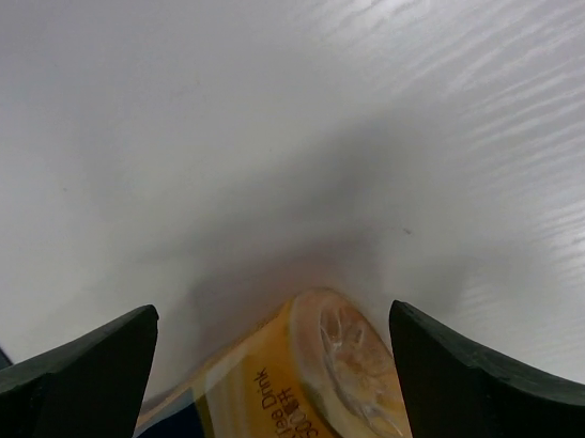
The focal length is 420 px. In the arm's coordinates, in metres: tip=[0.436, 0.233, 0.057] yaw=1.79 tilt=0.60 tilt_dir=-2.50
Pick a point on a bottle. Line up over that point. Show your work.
Bottle: pixel (291, 422)
Spot straight below the gripper: (272, 314)
Gap right in the image ≈ 0.017 m
Gap up in the image ≈ -0.013 m
Image right, in the arm's axes = (cos(yaw), sin(yaw)) = (cos(1.79), sin(1.79)) = (-0.217, 0.976)
Image up, in the arm's axes = (-sin(yaw), cos(yaw)) = (-0.976, -0.217)
Move = gap right × image right + gap up × image up = 0.017 × (-0.217, 0.976) + (-0.013) × (-0.976, -0.217) = (0.009, 0.019) m
New position = tip + move = (0.436, 0.233) + (0.009, 0.019) = (0.445, 0.252) m
Length of the move = √(0.009² + 0.019²) = 0.021 m
Lined up already (within 0.02 m)? 0.021 ≥ 0.02, so no
